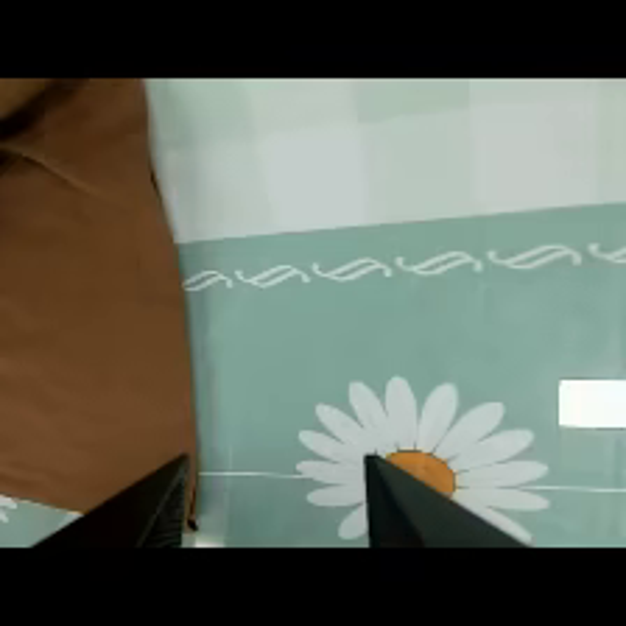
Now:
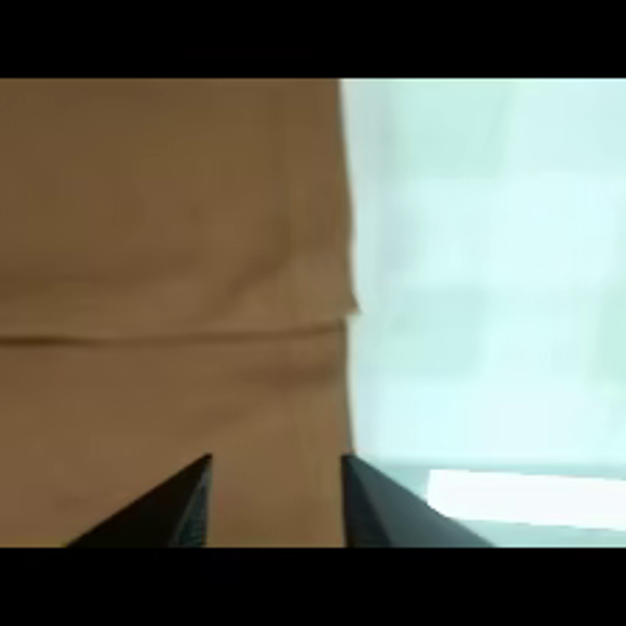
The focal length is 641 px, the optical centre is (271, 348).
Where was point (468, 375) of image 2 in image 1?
[473, 109]
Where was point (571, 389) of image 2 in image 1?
out of view
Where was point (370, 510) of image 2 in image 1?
on the gripper
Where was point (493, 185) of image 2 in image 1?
out of view
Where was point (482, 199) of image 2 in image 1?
out of view
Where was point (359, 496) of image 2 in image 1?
on the gripper
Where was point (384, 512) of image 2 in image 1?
on the gripper
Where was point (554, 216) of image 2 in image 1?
out of view
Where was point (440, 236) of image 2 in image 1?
out of view
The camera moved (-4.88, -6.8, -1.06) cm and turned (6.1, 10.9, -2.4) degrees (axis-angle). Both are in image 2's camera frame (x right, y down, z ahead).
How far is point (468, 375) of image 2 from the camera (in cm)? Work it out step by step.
In image 1: (473, 109)
Lens distortion: small
Without the rotation = (473, 109) rotated by (-6.1, -10.9, 2.4) degrees = (348, 198)
Parallax in y = 198 - 375 = -177 px
Pixels from centre = 198 - 348 = -150 px
Depth = (focal length * move down - pixels from centre * move ahead) / parallax = (641 * (-6.8) - (-150) * (-1.06)) / (-177) = (-4358.8 - 159) / (-177) = -4517.8 / (-177) = 25.5 cm
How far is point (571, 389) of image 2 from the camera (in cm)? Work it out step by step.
In image 1: out of view, so can't triangulate
Depth: about 25.1 cm
